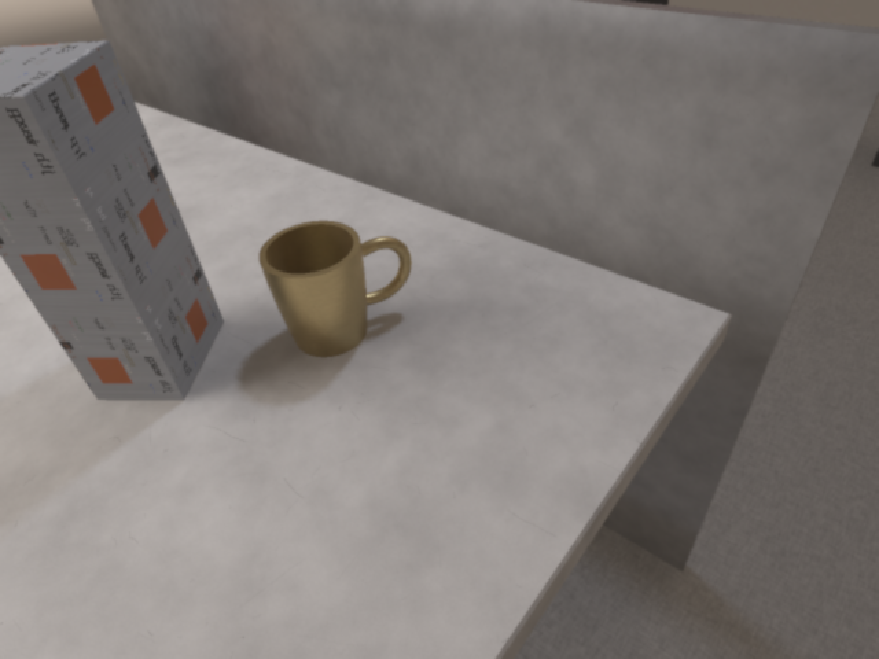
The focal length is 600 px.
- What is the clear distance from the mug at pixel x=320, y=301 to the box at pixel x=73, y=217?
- 0.058 m
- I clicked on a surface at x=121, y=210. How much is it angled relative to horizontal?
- 90 deg
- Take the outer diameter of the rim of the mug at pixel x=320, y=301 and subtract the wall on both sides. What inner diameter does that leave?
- 0.063 m
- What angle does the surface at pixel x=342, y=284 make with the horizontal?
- 88 deg
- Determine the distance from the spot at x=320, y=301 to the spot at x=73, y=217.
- 0.153 m
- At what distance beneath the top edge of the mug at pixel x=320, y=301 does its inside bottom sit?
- 0.078 m
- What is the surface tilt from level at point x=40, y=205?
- 90 deg
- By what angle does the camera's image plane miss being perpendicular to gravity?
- 49 deg
